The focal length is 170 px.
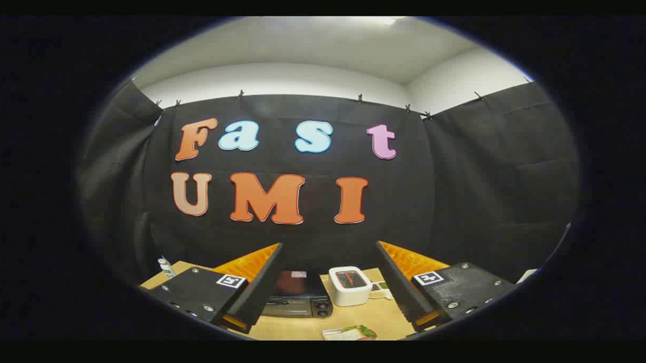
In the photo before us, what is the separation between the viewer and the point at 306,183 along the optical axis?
78.2 centimetres

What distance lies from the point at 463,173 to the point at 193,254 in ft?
5.148

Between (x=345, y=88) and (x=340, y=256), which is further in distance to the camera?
(x=345, y=88)

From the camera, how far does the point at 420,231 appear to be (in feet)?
2.839

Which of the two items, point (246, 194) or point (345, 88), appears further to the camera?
point (345, 88)

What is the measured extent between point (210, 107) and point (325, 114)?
2.183ft

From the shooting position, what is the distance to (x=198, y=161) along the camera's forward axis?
2.327ft

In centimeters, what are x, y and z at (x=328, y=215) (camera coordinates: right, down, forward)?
(2.5, 18.1, 78.1)

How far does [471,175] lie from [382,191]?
1.797 ft

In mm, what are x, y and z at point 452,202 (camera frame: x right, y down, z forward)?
(754, 134, 807)

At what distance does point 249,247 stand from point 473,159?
128.1 centimetres

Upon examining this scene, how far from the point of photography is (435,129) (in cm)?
93.5

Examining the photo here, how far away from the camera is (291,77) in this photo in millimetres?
1482

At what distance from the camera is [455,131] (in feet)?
2.609

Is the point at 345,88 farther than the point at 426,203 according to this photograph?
Yes

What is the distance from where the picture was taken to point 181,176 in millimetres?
683

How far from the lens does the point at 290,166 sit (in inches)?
30.75
